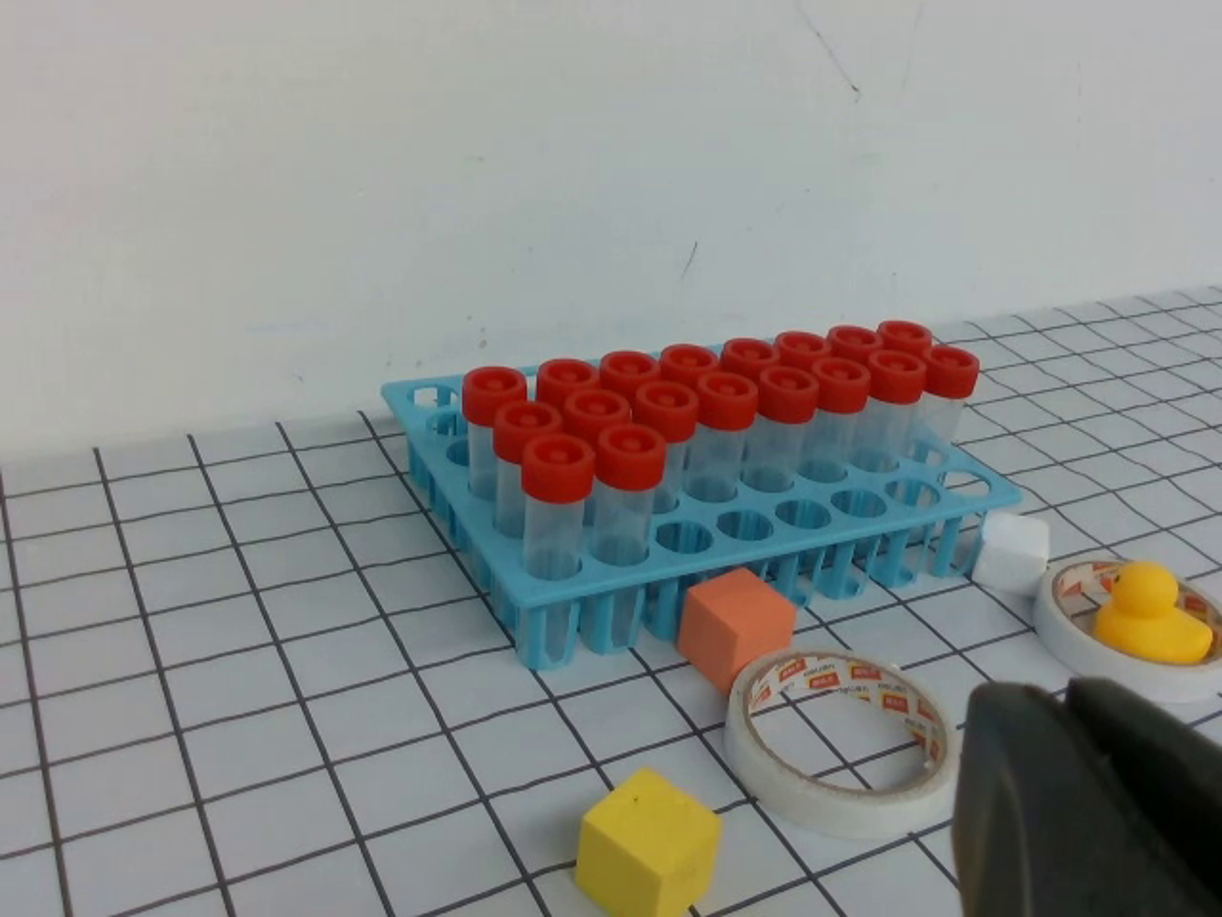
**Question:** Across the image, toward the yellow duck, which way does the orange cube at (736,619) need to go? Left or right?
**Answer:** right

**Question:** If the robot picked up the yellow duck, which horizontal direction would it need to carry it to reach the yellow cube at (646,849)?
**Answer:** left

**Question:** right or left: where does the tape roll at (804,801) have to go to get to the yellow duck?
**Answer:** right

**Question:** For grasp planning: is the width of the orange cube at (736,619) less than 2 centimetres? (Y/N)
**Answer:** N

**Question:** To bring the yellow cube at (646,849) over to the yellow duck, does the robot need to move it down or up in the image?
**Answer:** up

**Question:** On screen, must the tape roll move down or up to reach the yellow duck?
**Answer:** up

